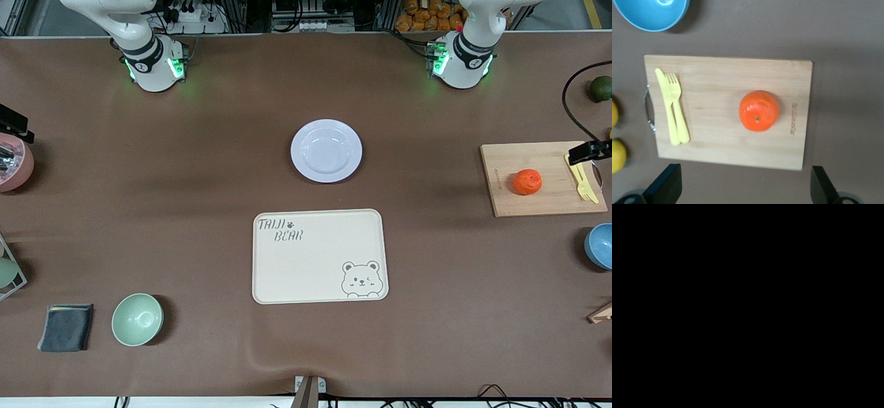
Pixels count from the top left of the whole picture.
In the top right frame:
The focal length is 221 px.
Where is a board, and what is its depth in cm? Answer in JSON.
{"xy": [719, 143], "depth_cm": 48.2}
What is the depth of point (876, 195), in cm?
49.5
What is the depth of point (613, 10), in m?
0.426
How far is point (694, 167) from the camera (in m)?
0.521
